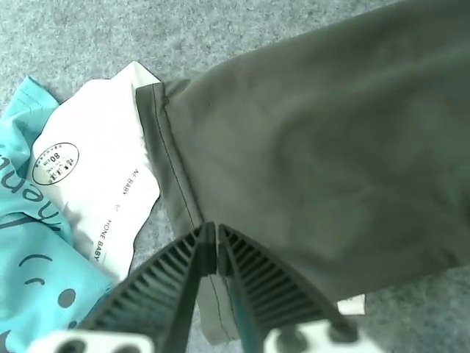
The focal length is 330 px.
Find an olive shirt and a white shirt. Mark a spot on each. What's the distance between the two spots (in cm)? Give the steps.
Olive shirt: pixel (308, 147), depth ≈ 20.7 cm
White shirt: pixel (96, 177), depth ≈ 21.9 cm
Offset in the image plane ≈ 13.9 cm
Depth offset = 21.9 - 20.7 = 1.2 cm
Distance = √(offset in the image plane² + depth offset²) = √(13.9² + 1.2²) = 14.0 cm
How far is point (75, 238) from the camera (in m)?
0.219
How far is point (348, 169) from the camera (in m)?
0.202
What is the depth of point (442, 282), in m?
0.189
